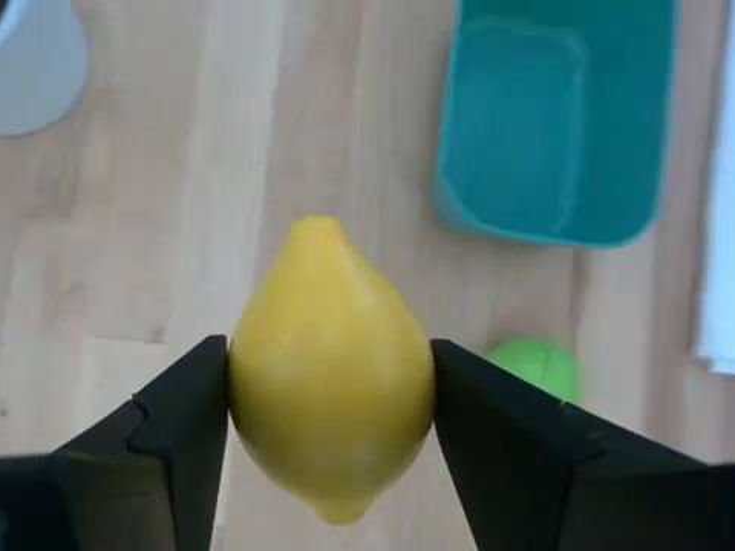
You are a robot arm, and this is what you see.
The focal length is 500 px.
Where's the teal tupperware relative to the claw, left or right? The teal tupperware? right.
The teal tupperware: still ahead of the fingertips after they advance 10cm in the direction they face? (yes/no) yes
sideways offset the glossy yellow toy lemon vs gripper From here, 0.4cm to the left.
